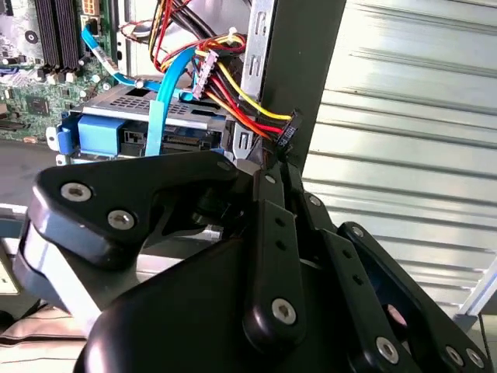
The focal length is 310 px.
1. Do you know how wide the disk is? No need to be exact. Reply in plain English.
To fit around the disk, the fingers should spread 0.03m.
2. Hey, which is nearer the camera, the black connector or the disk? Reply in plain English.
The nearer to the camera, of the black connector and the disk, is the black connector.
3. What distance separates the black connector at [286, 133] from the disk at [109, 133]? No need to be exact. Reply in plain English.
The Euclidean distance from the black connector to the disk measures 0.13m.
